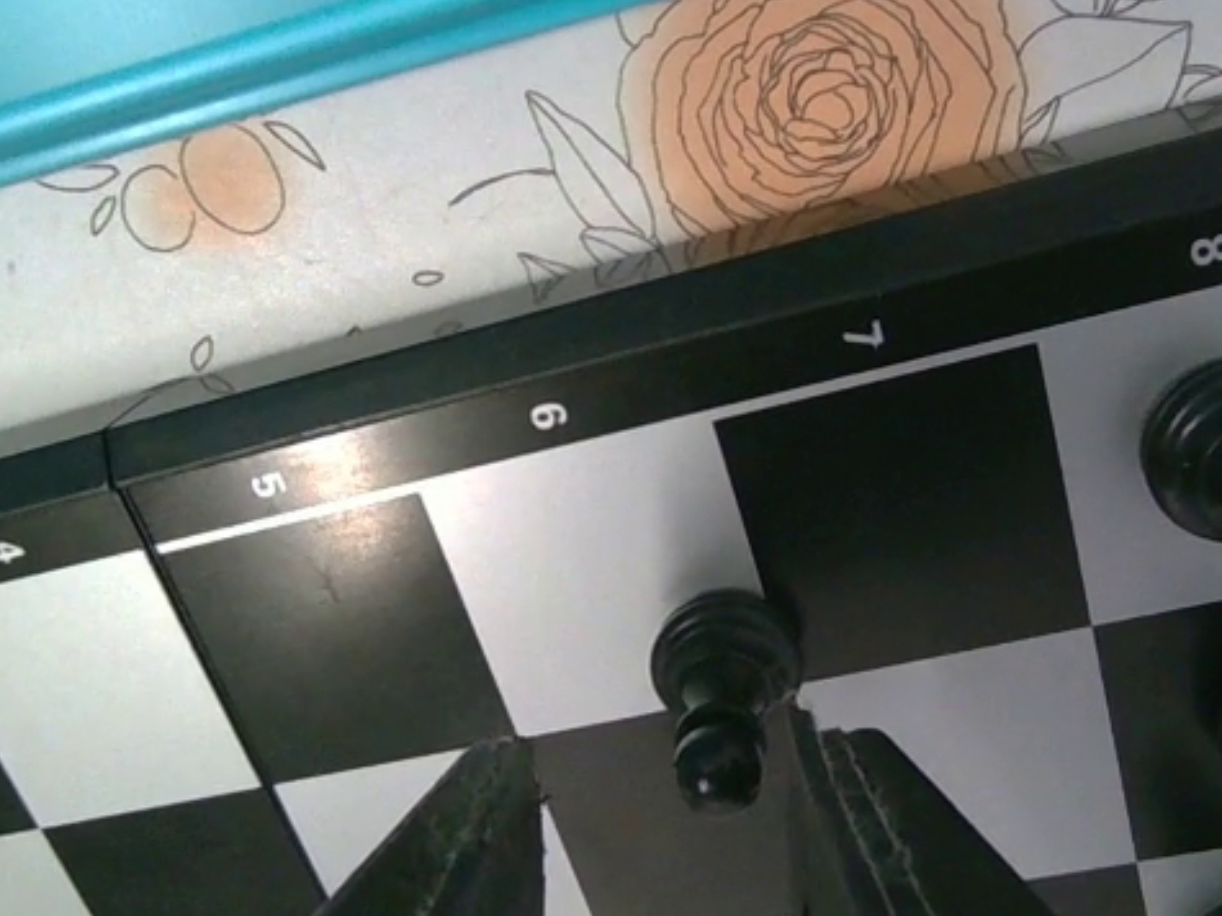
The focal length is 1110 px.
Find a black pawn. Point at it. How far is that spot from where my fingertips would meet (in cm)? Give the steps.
Where the fingertips would meet: at (685, 799), depth ≈ 9.5 cm
Black pawn: at (724, 685), depth ≈ 11.0 cm
Forward = object depth − fingertip depth = 11.0 − 9.5 = 1.5 cm
Right of the fingertips ≈ 0.4 cm
Down from the fingertips ≈ -0.6 cm
Distance = √(forward² + right² + down²) = √(1.5² + 0.4² + (-0.6)²) = 1.7 cm
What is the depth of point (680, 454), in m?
0.11
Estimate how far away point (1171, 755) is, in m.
0.12
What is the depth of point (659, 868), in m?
0.13
